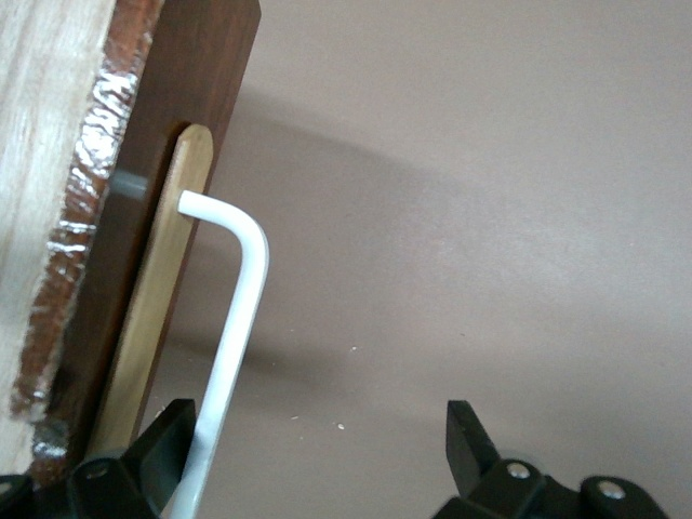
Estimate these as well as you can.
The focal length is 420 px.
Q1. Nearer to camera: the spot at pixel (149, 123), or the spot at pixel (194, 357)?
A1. spot at pixel (149, 123)

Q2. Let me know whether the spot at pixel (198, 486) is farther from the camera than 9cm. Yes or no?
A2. yes

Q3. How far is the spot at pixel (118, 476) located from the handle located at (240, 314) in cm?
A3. 5.1

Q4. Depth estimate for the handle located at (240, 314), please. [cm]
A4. 12.9

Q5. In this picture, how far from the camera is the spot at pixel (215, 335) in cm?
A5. 28.3

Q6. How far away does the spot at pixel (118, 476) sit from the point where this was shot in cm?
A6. 10.1

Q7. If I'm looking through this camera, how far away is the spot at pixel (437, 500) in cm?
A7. 28.9

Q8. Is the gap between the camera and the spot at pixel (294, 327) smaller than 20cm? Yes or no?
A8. no

